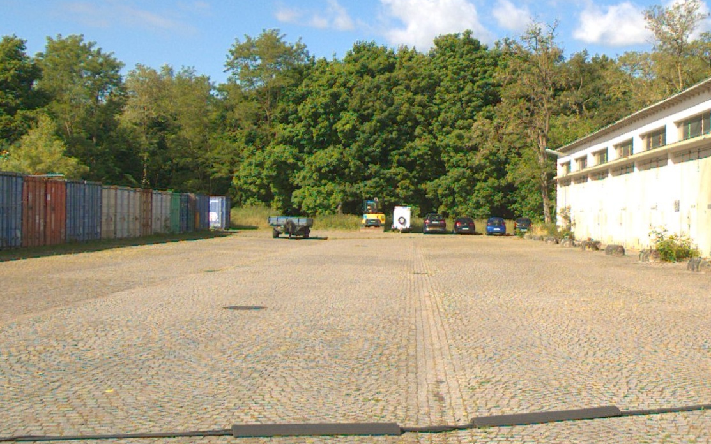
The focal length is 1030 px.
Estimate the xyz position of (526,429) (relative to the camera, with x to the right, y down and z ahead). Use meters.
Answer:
(1.24, 1.44, 7.45)

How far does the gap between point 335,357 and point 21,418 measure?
390 centimetres

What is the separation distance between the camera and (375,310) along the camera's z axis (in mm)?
16864

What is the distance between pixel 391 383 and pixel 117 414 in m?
2.66

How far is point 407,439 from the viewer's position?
23.8ft

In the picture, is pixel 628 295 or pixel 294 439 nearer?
pixel 294 439

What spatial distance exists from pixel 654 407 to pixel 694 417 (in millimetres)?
400

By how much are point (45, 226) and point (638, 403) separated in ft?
116

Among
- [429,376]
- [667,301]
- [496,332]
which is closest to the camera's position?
[429,376]

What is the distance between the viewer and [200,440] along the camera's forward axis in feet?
23.0

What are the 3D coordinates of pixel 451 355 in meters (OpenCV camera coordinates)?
(1.09, 1.43, 11.56)

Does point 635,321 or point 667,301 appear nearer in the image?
point 635,321

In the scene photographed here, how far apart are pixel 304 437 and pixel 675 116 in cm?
3314

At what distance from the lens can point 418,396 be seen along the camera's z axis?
890cm

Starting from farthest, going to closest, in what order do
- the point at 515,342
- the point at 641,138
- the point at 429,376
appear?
the point at 641,138
the point at 515,342
the point at 429,376

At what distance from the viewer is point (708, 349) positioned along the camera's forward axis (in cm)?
1120

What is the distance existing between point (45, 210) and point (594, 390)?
114 feet

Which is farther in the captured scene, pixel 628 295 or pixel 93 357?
pixel 628 295

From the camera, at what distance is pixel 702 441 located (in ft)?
22.6

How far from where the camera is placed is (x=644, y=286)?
71.2ft

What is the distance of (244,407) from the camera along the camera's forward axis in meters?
8.12

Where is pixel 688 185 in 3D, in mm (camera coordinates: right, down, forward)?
(11928, -1241, 36073)

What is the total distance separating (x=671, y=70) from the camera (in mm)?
73118
